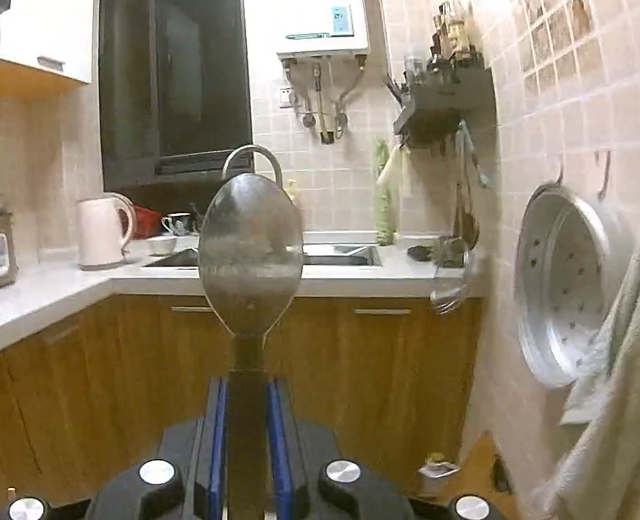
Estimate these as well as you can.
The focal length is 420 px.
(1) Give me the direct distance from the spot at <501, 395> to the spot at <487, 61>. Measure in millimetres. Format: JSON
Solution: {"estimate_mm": 758}
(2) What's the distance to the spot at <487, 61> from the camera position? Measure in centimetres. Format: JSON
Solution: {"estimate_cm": 86.1}
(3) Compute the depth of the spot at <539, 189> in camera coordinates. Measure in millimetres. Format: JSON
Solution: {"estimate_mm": 655}
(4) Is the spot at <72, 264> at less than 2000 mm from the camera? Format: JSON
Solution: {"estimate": true}
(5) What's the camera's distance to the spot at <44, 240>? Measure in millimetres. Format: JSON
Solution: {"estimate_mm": 1452}
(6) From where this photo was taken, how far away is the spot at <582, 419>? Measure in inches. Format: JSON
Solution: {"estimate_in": 14.3}
